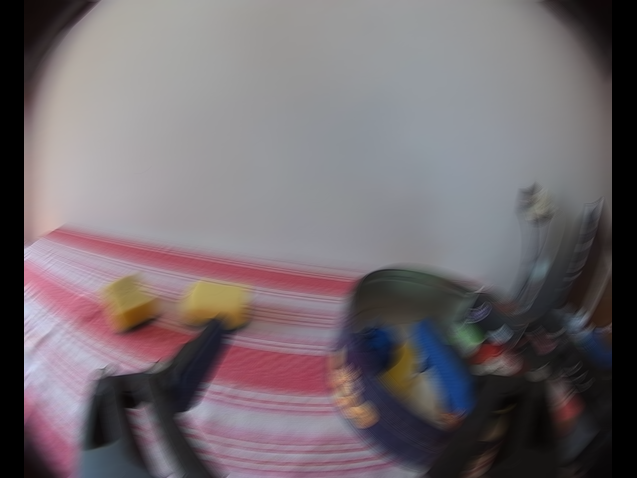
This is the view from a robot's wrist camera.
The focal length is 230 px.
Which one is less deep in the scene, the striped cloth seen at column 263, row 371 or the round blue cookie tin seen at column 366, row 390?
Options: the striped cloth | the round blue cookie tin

the round blue cookie tin

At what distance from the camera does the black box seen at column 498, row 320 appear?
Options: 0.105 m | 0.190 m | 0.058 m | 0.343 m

0.190 m

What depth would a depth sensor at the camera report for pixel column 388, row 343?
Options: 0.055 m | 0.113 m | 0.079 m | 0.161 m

0.161 m

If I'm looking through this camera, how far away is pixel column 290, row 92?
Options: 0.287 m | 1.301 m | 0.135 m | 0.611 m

0.287 m

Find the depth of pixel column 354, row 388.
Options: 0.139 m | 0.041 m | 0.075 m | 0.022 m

0.139 m

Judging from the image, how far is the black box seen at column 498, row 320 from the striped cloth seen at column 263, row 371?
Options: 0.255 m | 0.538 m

0.255 m

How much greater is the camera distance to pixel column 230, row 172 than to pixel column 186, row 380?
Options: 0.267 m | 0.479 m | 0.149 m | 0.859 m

0.267 m

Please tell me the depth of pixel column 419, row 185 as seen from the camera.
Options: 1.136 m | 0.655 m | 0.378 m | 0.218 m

0.378 m

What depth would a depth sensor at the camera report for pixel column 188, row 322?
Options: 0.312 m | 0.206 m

0.206 m

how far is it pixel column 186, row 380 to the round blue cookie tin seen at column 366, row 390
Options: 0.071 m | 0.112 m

0.112 m

